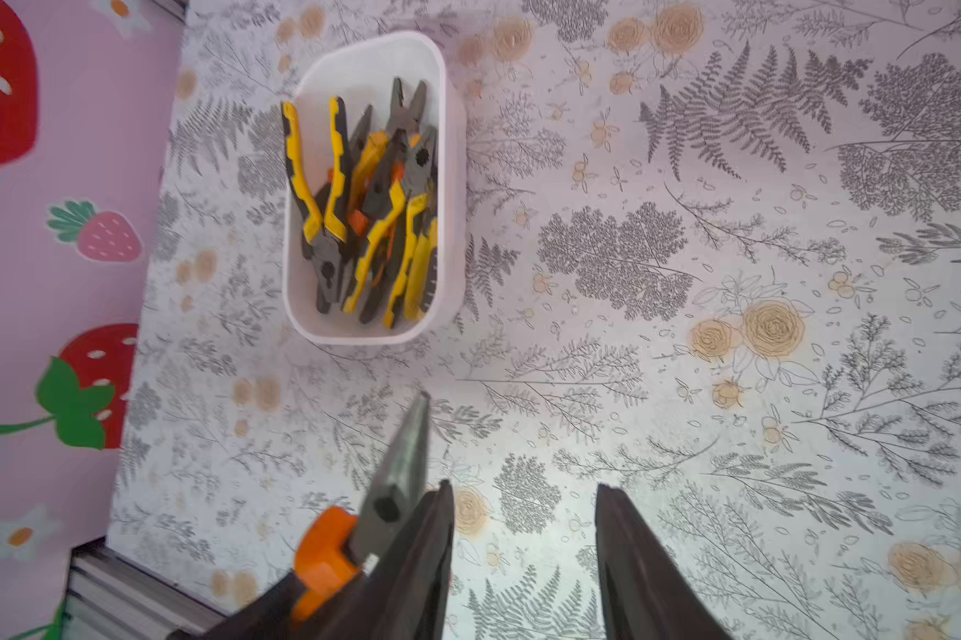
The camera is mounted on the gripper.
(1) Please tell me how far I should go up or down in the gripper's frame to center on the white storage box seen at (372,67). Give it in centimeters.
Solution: Move the gripper 11.9 cm up.
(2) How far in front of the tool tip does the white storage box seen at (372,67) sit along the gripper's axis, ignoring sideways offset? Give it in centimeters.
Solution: About 34.6 cm along the axis.
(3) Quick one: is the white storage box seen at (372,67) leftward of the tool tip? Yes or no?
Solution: yes
